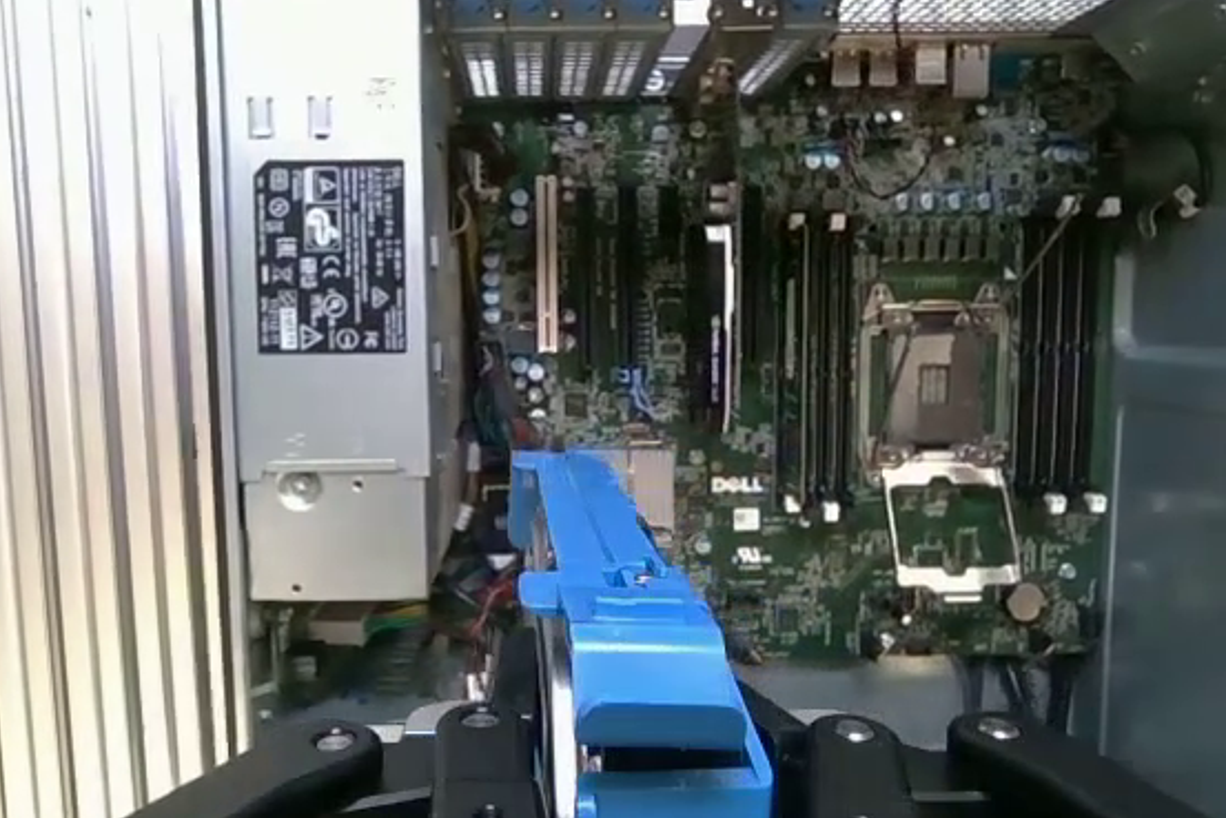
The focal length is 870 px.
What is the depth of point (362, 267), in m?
0.290
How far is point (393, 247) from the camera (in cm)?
29.0
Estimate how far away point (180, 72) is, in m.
0.448
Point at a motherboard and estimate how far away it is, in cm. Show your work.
Pixel: (812, 304)
Edge pixels: (493, 361), (1107, 351)
Size in the image = √((1107 - 493)² + (361 - 351)²) = 614 px
Actual size ≈ 31.2 cm
Depth = focal length × actual size / size in the image = 870 × 31.2 / 614 = 44.2 cm
